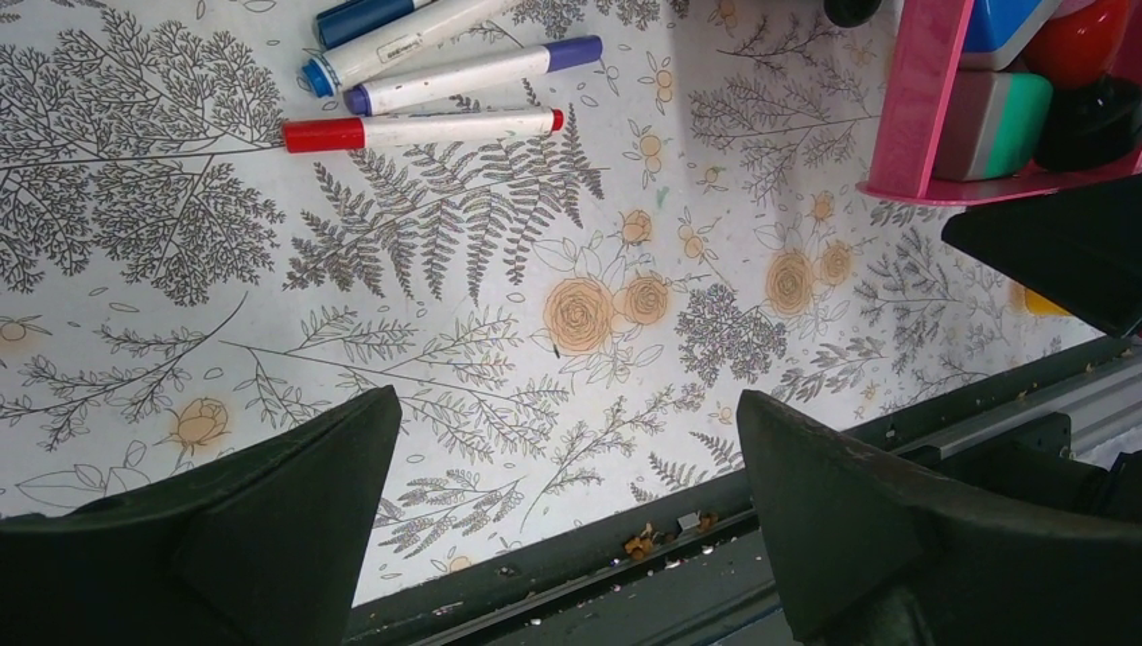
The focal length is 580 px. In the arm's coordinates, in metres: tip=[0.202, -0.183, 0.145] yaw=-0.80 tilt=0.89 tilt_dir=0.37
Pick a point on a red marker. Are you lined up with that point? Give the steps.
Red marker: pixel (350, 133)
Where the gripper would land if lowered vertically: (440, 348)
Gap right in the picture ≈ -0.039 m
Gap up in the picture ≈ 0.091 m
Picture right, in the arm's axes = (cos(yaw), sin(yaw)) = (cos(-0.80), sin(-0.80)) = (0.697, -0.717)
Picture up, in the arm's axes = (-sin(yaw), cos(yaw)) = (0.717, 0.697)
Move = gap right × picture right + gap up × picture up = -0.039 × (0.697, -0.717) + 0.091 × (0.717, 0.697) = (0.038, 0.091) m
Goal = tip + move = (0.202, -0.183) + (0.038, 0.091) = (0.240, -0.092) m
Length of the move = √(0.038² + 0.091²) = 0.099 m
Lined up (within 0.02 m)? 0.099 ≥ 0.02, so no
